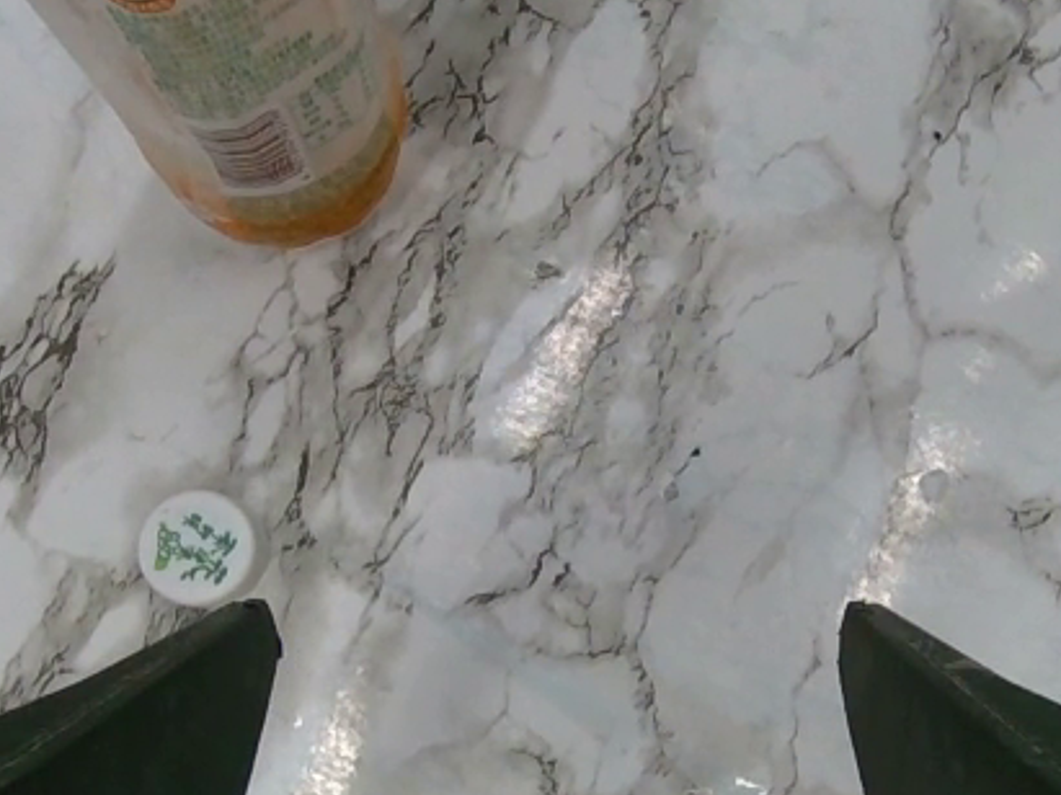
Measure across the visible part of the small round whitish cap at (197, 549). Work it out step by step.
True span ≈ 3.0 cm
Opposite edges: (138, 549), (256, 549)
Span in the image = 256 - 138 = 118 px
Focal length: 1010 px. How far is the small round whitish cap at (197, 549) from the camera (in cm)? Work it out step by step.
Depth = focal length × true span / span in the image = 1010 × 3.0 / 118 = 25.7 cm
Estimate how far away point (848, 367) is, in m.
0.285
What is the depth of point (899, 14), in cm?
29.9
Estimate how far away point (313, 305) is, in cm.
27.5
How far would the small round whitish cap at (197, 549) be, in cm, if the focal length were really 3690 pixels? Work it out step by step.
Depth = focal length × true span / span in the image = 3690 × 3.0 / 118 = 93.8 cm
